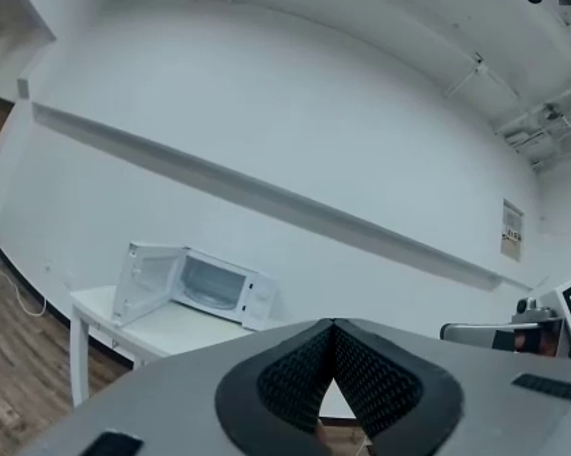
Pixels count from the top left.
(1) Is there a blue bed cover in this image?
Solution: Nope.
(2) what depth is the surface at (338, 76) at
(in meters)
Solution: 1.30 m.
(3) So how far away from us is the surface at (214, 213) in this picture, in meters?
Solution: 1.30 m.
